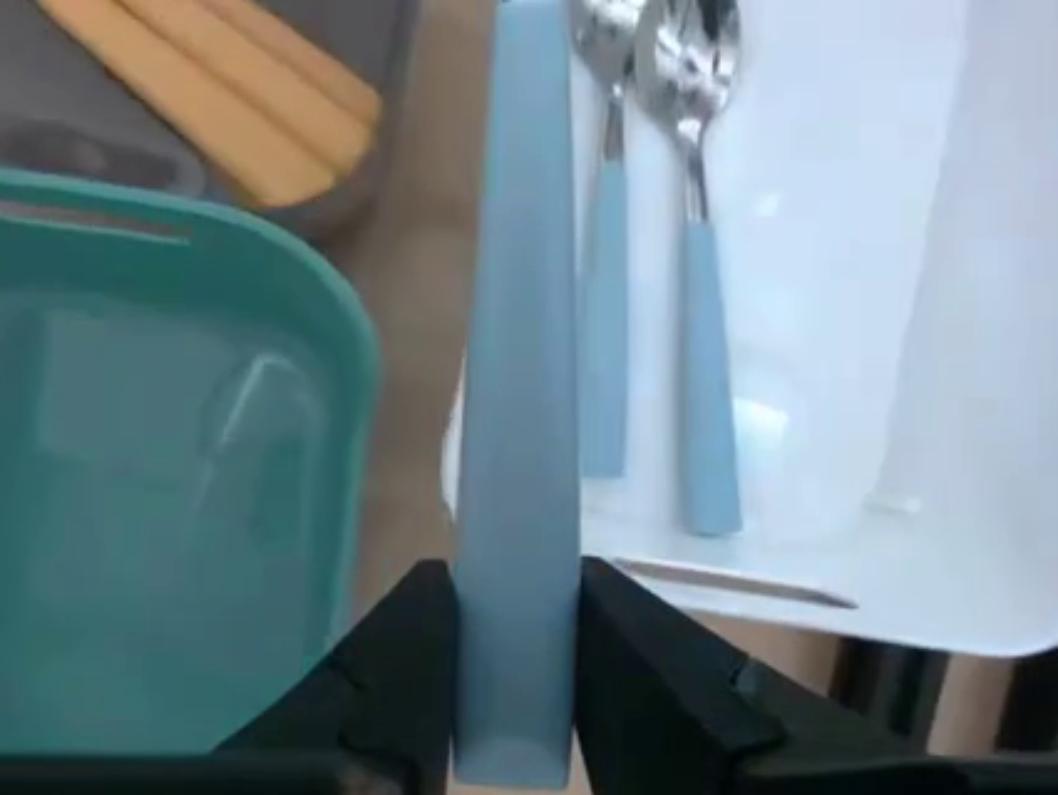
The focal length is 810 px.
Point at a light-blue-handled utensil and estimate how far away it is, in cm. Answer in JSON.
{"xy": [689, 38], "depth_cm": 21.4}
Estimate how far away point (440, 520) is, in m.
0.242
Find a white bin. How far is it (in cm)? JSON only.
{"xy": [959, 140], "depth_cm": 22.7}
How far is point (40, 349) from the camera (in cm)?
23.7
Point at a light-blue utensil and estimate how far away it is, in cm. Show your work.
Location: (517, 505)
Endpoints: (465, 393), (574, 393)
Size in pixels = 574 - 465 = 109 px
Physical size ≈ 1.3 cm
Depth = focal length · physical size / size in pixels = 810 · 1.3 / 109 = 9.7 cm
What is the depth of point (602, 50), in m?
0.221
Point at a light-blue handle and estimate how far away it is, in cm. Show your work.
Location: (711, 493)
Endpoints: (690, 222), (714, 534)
Size in pixels = √((714 - 690)² + (534 - 222)²) = 313 px
Physical size ≈ 9.0 cm
Depth = focal length · physical size / size in pixels = 810 · 9.0 / 313 = 23.3 cm
